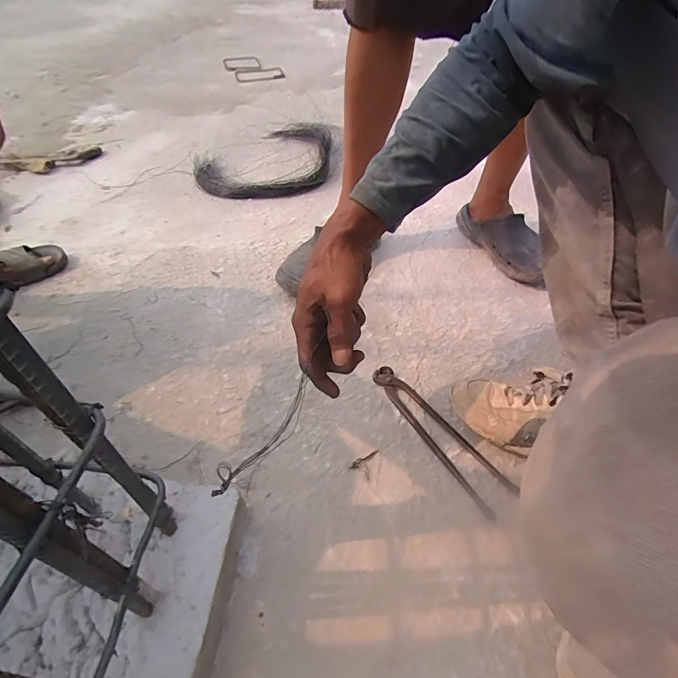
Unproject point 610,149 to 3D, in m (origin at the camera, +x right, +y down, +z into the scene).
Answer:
(0.254, -0.177, 0.376)

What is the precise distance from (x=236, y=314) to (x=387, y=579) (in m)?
0.491

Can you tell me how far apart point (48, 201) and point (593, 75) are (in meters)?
1.276

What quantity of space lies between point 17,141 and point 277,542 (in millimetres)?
1718

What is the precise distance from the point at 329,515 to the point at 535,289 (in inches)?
22.06

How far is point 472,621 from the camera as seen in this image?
1.314ft

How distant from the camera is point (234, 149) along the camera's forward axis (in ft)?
4.184

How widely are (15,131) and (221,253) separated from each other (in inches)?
49.97

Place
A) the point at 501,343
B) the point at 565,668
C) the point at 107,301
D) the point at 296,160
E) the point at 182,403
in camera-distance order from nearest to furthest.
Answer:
the point at 565,668
the point at 182,403
the point at 501,343
the point at 107,301
the point at 296,160

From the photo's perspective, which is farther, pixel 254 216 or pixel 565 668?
pixel 254 216

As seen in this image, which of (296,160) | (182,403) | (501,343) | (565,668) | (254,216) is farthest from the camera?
(296,160)

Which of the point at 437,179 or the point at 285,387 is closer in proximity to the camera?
the point at 437,179

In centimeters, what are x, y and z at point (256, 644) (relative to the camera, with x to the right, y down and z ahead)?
(-8.1, 29.8, 39.2)

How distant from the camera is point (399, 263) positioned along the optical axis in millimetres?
831

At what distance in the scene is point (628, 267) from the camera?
0.403 m

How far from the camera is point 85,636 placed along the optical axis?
355 mm

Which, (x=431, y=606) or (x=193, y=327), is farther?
(x=193, y=327)

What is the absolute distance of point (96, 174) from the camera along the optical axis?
3.973ft

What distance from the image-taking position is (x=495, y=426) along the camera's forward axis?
49.1 cm

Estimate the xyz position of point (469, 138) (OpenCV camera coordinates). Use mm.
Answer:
(122, -187, 376)

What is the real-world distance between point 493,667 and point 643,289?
394 millimetres

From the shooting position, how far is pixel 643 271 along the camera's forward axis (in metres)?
0.401

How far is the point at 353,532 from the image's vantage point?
0.461 meters
